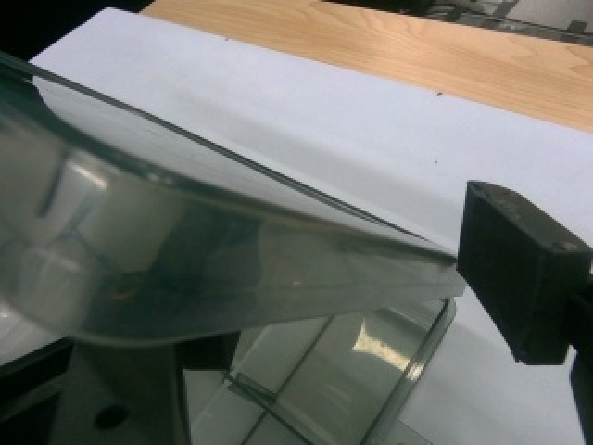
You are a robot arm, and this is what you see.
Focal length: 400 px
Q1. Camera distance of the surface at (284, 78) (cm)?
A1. approximately 29.6 centimetres

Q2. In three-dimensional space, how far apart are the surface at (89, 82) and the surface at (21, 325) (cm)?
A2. approximately 26.4 centimetres

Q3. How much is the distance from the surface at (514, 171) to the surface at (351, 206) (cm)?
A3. approximately 8.6 centimetres

